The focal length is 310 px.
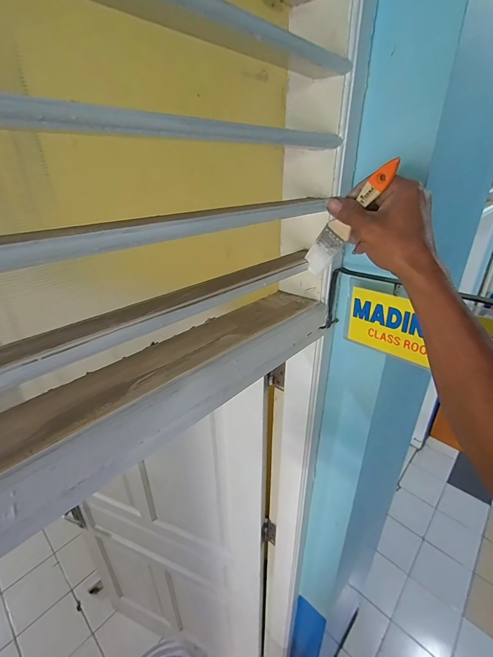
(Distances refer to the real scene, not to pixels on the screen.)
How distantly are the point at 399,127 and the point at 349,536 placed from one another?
99.14 inches

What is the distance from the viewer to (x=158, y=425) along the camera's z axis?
33.9 cm

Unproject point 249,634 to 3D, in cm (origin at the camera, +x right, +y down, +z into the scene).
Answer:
(1.1, 135.5, 137.8)

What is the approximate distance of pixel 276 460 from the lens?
82.6 cm

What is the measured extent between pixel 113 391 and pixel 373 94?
0.51m

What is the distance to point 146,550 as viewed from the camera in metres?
1.42

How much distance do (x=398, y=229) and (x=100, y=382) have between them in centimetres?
36.3

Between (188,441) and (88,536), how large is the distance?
1.20 metres

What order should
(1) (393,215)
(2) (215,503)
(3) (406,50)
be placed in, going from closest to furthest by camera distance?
(1) (393,215), (3) (406,50), (2) (215,503)

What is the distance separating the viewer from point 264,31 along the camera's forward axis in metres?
0.29

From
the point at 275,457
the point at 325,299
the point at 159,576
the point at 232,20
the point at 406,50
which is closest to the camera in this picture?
the point at 232,20

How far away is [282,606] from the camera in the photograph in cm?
115.5

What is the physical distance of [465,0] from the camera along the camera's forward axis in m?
0.34

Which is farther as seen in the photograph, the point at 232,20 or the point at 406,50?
the point at 406,50

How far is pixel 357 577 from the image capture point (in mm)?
2080

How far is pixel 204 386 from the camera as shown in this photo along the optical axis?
0.37 meters

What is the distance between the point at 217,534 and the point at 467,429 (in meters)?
1.04

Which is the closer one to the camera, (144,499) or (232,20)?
(232,20)

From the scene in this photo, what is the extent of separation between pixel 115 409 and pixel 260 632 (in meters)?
1.65

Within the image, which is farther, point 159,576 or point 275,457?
point 159,576

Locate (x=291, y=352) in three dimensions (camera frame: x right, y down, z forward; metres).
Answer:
(0.076, 0.041, 0.519)

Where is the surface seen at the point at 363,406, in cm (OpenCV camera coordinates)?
(23.9, 15.9, 63.5)

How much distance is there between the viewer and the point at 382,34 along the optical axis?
403mm
